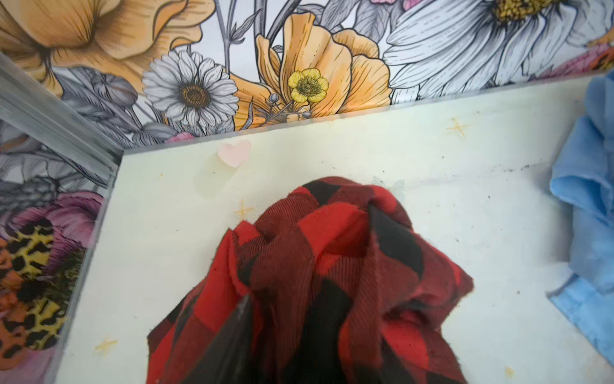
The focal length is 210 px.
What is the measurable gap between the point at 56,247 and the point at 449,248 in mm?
507

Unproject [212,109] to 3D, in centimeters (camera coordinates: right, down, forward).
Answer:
(-13.8, -11.0, 33.7)

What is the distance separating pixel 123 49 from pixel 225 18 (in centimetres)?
12.8

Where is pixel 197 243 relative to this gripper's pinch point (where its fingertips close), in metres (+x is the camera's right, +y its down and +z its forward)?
(-0.131, 0.018, 0.183)

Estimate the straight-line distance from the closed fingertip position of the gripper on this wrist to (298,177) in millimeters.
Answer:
220

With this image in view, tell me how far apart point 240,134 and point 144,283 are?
23.5 centimetres

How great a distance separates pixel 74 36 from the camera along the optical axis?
236mm

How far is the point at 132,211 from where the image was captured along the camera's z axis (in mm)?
307

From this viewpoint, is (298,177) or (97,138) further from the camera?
(97,138)

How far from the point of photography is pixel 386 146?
310mm

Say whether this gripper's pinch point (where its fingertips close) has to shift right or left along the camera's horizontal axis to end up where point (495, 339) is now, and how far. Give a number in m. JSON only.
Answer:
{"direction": "right", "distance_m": 0.187}

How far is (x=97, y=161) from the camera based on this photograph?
35.6 cm

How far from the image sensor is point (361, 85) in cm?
33.1

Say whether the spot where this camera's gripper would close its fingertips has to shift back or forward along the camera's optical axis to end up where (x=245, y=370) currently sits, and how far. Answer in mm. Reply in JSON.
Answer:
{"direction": "back", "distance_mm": 30}

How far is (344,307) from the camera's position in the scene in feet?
0.217

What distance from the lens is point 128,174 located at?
337mm

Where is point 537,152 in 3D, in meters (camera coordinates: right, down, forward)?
(0.315, -0.041, 0.285)

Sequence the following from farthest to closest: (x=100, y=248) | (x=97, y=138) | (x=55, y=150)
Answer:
(x=97, y=138) → (x=55, y=150) → (x=100, y=248)

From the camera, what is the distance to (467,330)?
0.211 m

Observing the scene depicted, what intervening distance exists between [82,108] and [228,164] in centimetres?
21.8

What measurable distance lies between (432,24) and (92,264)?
51.6 centimetres

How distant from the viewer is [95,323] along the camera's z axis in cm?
24.6

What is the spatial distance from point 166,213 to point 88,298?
121mm

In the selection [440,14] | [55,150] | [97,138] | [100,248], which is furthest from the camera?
[97,138]

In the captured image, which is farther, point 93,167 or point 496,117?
point 93,167

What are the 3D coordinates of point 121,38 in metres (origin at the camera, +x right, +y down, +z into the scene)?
(-0.203, -0.155, 0.244)
